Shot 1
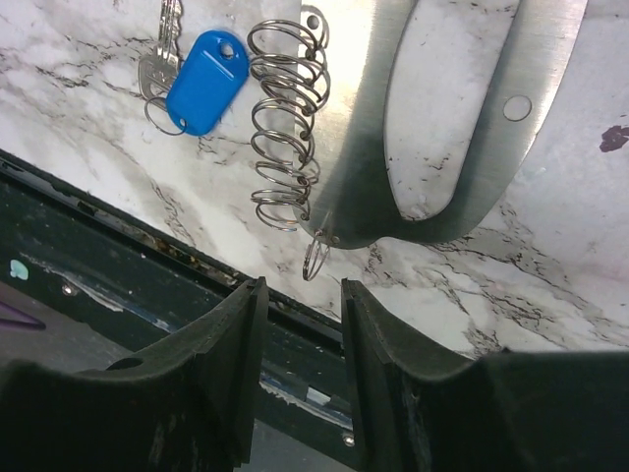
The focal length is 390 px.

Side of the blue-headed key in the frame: left.
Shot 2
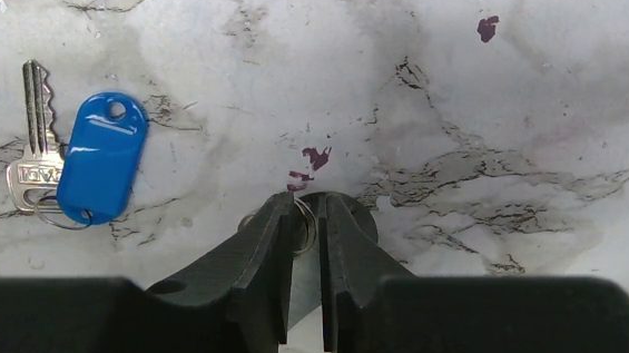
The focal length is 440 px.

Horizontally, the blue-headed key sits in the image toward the left.
